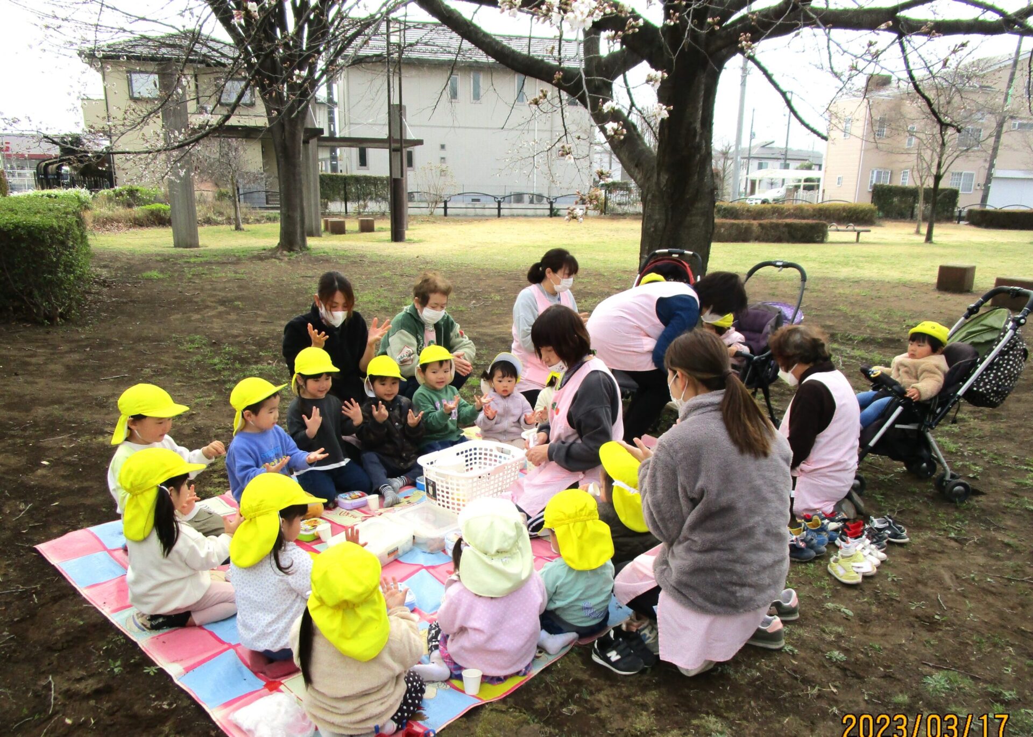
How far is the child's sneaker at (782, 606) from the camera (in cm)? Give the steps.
Edge pixels: (787, 588), (787, 621)
Real size parallel to the image plane ≈ 15.3 cm
Size in the image = 621 - 588 = 33 px
Focal length ≈ 650 px
Distance = focal length · real size / size in the image = 650 · 15.3 / 33 = 301.4 cm
